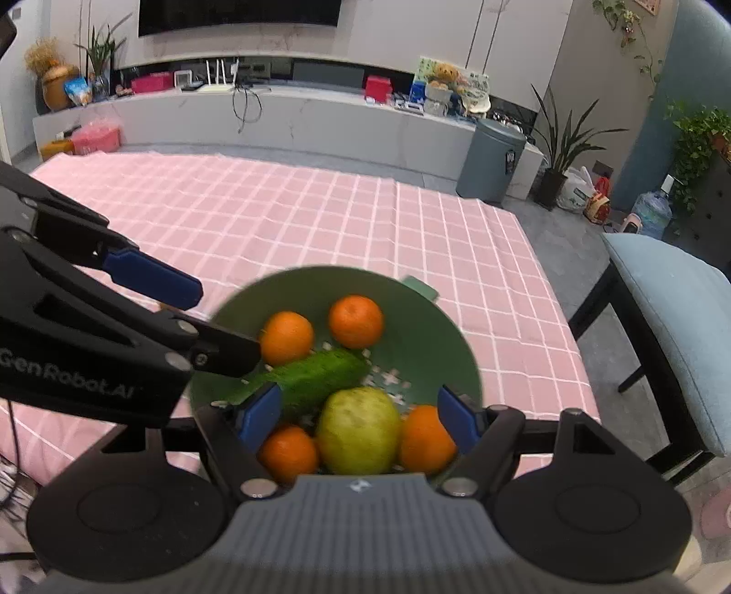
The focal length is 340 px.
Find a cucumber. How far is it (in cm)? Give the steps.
Location: (308, 380)
Edges: (291, 362), (309, 413)
Apparent size = sqrt((309 - 291)^2 + (413 - 362)^2) = 54 px
Physical size ≈ 3.7 cm
Distance = focal length * physical size / apparent size = 340 * 3.7 / 54 = 23.3 cm
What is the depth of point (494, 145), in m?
1.324
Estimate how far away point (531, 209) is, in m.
1.707
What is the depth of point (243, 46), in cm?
143.7
